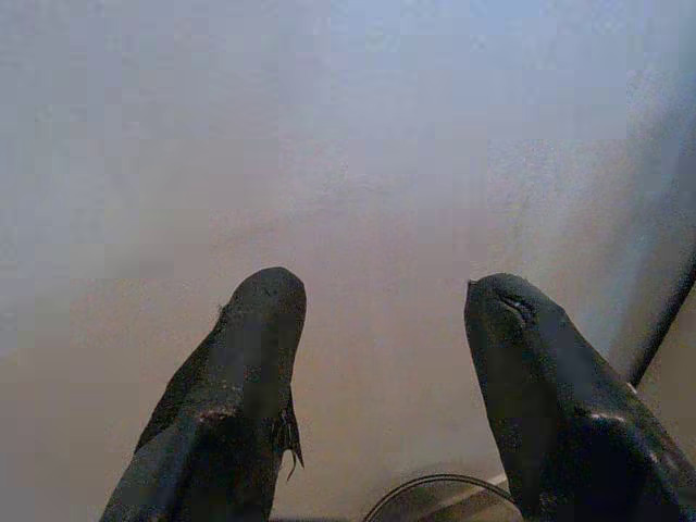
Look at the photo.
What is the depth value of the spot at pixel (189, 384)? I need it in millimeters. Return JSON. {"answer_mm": 65}
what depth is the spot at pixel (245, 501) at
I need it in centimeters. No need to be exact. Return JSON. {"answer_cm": 7}
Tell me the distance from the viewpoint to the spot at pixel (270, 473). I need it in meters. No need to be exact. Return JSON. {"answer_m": 0.07}
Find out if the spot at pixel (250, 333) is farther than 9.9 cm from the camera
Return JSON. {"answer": false}
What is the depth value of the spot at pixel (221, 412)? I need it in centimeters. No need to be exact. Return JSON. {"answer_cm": 6}
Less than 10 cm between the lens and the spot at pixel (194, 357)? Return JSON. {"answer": true}
